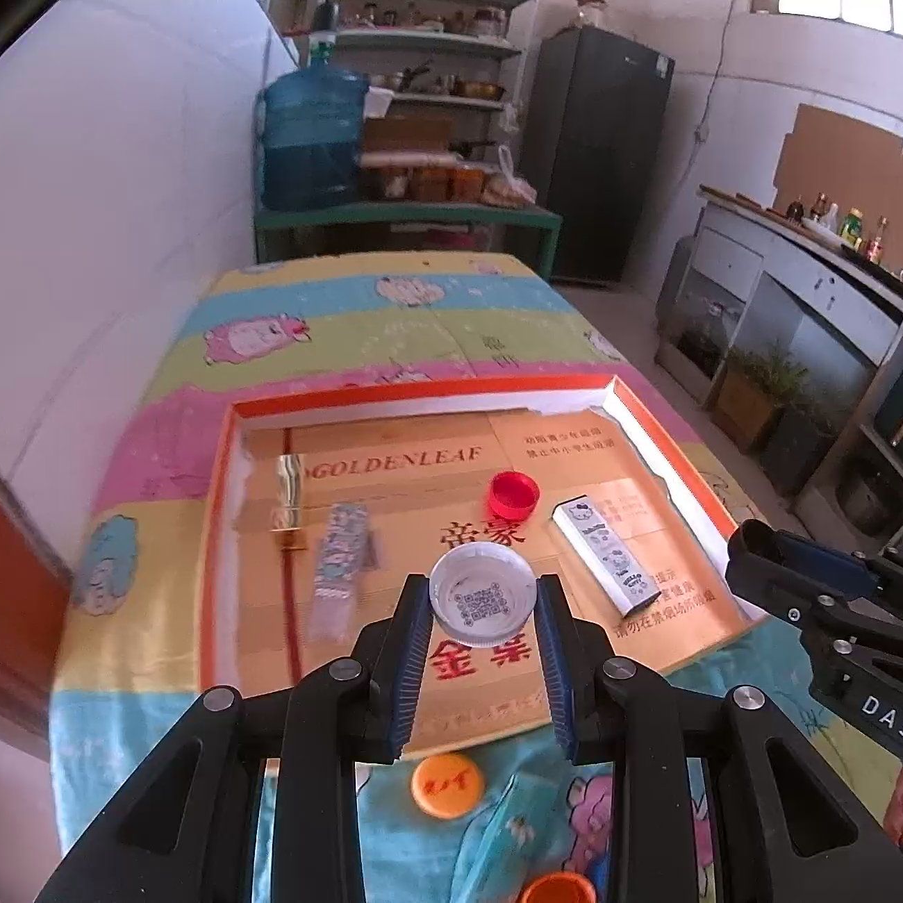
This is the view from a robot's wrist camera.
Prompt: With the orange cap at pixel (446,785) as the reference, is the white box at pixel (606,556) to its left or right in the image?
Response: right

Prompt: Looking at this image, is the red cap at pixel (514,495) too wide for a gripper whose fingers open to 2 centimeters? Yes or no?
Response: yes

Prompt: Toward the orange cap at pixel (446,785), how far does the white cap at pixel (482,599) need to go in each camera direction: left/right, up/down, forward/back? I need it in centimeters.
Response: left 1.5, down 8.9, forward 2.1

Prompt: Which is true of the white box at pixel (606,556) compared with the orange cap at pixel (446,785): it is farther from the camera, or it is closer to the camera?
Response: farther

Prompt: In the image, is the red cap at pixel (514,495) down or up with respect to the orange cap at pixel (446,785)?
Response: up

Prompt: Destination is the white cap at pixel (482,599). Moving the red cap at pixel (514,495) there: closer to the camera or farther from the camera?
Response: closer

